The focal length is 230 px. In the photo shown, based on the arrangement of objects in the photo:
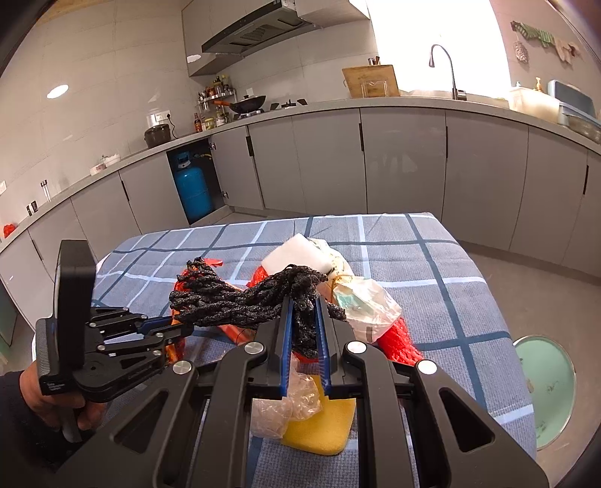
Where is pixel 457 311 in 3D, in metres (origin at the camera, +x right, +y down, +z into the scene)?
(0.194, 0.081, 0.233)

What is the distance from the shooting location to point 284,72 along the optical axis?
158.1 centimetres

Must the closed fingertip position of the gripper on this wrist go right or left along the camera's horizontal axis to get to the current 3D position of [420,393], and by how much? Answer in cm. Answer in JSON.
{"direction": "right", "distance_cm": 3.5}

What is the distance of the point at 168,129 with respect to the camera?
4.965 ft

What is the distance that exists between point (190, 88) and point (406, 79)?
2039 millimetres

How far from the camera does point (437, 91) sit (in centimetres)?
104.4

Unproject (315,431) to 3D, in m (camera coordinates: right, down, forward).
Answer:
(0.011, 0.141, 0.135)

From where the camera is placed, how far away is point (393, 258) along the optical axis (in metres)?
0.346

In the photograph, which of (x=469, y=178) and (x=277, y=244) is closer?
(x=277, y=244)

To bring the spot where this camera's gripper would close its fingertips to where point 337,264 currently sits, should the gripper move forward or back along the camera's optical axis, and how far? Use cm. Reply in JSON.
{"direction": "forward", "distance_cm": 9.2}

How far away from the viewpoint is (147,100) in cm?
146.3

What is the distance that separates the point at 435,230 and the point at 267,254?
32.4 centimetres

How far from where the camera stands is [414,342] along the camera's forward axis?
0.712ft

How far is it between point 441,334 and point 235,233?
1.443ft

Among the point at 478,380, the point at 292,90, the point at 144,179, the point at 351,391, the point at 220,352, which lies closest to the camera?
the point at 351,391

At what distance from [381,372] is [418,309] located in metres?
0.231

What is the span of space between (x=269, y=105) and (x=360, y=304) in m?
2.126

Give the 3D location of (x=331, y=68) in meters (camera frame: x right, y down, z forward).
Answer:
(0.227, -1.356, 1.373)

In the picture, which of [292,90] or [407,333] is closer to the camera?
[407,333]

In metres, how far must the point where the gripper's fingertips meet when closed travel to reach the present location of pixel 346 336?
0.047

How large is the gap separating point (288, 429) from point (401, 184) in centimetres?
116.3

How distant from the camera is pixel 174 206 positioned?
155.8cm

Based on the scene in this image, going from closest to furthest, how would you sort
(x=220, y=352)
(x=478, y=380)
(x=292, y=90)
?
1. (x=478, y=380)
2. (x=220, y=352)
3. (x=292, y=90)

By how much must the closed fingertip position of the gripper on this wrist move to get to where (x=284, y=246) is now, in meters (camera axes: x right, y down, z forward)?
(-0.018, -0.037, 0.108)

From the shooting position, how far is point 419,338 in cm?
21.9

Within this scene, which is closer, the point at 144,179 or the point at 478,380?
the point at 478,380

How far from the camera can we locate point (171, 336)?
189 mm
